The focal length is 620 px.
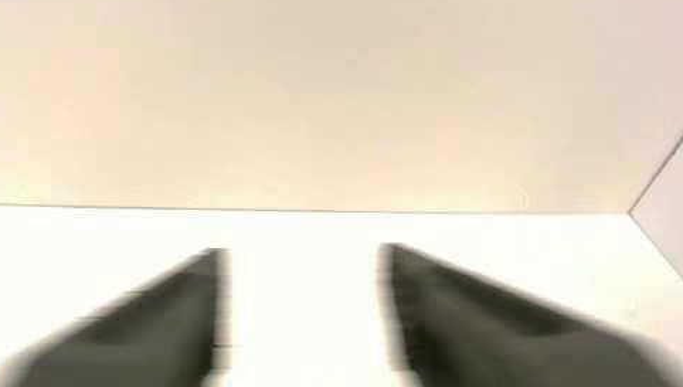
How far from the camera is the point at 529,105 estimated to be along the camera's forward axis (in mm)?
830

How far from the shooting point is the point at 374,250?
827 millimetres

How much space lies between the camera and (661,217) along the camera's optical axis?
99.8 cm

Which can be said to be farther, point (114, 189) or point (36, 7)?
point (114, 189)

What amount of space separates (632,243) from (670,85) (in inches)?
9.86

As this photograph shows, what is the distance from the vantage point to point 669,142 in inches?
37.62

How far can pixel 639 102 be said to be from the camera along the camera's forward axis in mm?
883

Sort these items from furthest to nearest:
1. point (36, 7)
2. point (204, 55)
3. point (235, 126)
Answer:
point (235, 126), point (204, 55), point (36, 7)

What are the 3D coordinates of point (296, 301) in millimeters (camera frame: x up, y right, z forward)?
(-126, -54, 725)

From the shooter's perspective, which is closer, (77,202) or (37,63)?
(37,63)

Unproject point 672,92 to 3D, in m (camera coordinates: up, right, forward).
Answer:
(0.138, 0.445, 0.886)

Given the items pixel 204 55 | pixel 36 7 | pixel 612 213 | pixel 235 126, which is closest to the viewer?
pixel 36 7

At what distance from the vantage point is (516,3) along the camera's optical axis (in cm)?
71.8

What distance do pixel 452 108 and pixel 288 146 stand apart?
215 millimetres

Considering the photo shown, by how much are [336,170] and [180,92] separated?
24.0 centimetres

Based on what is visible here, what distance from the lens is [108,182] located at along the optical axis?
73.0 centimetres

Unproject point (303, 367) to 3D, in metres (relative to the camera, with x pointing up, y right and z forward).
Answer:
(-0.184, -0.042, 0.660)

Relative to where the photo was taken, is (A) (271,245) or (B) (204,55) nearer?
(B) (204,55)

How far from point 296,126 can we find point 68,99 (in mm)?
268

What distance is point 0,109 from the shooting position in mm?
626

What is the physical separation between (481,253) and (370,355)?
260mm

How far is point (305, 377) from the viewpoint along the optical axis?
65.2 centimetres

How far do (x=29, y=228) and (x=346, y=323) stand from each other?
15.36 inches
